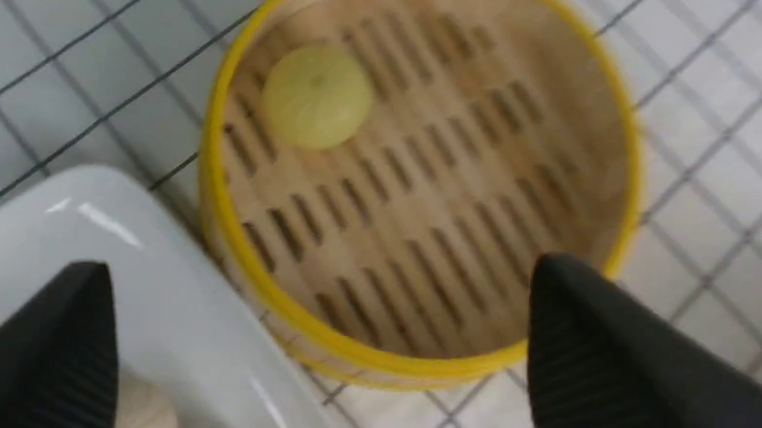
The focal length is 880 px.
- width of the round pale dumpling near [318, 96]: 59 mm
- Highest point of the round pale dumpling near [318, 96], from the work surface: 58 mm
